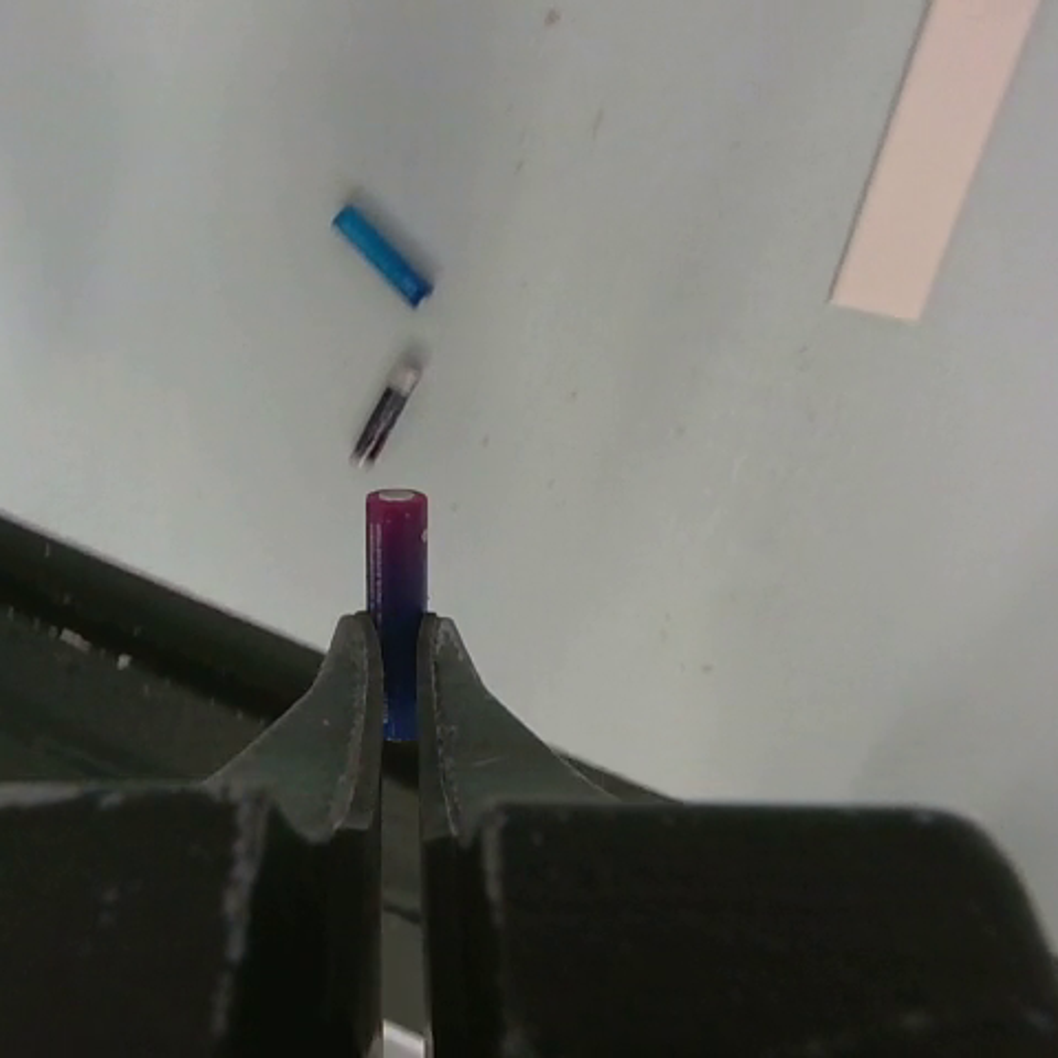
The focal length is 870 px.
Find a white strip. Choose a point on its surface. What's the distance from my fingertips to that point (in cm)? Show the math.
Where the fingertips would meet: at (403, 632), depth ≈ 14.9 cm
White strip: at (970, 38), depth ≈ 25.7 cm
Ahead = object depth - fingertip depth = 25.7 - 14.9 = 10.8 cm
Right of the fingertips ≈ 17.0 cm
Down from the fingertips ≈ -16.6 cm
Distance = √(ahead² + right² + down²) = √(10.8² + 17.0² + (-16.6)²) = 26.1 cm
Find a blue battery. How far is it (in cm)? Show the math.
Location: (349, 221)
Edges: (341, 211), (425, 299)
Size in pixels = √((425 - 341)² + (299 - 211)²) = 122 px
Actual size ≈ 4.3 cm
Depth = focal length × actual size / size in pixels = 870 × 4.3 / 122 = 30.7 cm
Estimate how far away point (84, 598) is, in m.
0.390
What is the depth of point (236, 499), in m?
0.353
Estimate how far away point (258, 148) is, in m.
0.315
